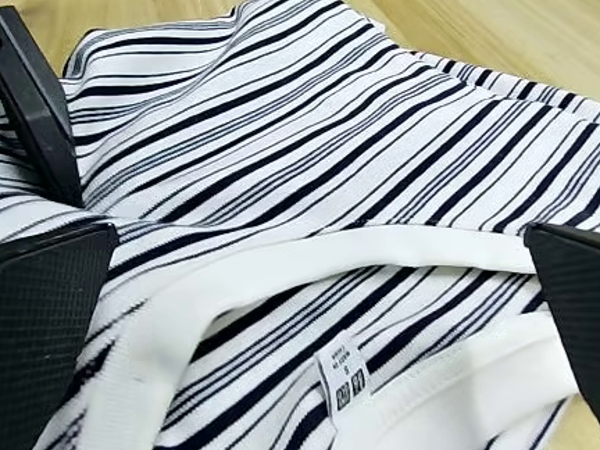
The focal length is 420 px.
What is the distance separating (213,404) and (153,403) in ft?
0.05

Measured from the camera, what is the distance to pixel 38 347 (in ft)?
0.25

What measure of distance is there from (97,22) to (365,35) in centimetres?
14.5

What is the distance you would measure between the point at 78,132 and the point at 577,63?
260mm

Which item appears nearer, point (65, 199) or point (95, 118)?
point (65, 199)

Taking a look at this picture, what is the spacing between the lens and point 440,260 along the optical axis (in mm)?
133

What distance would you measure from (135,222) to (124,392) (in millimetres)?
52

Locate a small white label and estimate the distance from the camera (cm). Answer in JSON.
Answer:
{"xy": [343, 375], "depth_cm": 11.2}

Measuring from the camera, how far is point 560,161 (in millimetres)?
171

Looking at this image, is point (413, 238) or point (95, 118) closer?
point (413, 238)

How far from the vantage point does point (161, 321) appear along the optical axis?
11.0cm

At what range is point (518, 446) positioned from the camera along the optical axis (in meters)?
0.10

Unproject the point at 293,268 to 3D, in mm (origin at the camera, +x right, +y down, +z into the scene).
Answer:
(-2, 13, 126)

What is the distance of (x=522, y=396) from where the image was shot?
0.359 feet

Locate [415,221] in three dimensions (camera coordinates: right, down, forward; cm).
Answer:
(4.2, -0.1, 14.9)

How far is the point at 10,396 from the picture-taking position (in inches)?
2.70

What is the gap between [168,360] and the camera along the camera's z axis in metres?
0.11
